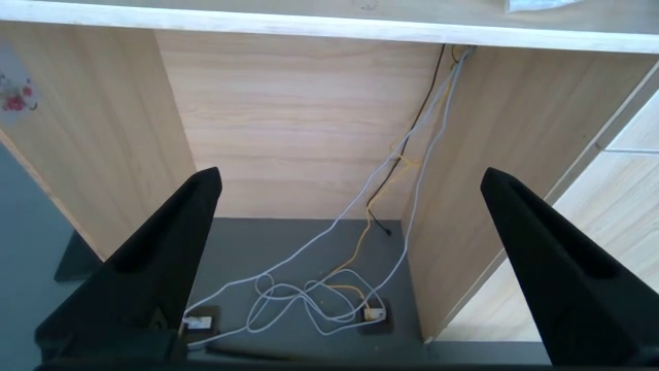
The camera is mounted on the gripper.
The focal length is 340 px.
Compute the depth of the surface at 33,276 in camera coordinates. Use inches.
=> 46.5 inches.
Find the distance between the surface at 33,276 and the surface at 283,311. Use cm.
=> 85.0 centimeters.
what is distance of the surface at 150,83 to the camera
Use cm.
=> 82.1 centimeters.
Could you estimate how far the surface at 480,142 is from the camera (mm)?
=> 786 millimeters.
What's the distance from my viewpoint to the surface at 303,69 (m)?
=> 0.900 meters.
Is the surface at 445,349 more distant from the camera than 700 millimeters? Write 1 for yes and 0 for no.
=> 1
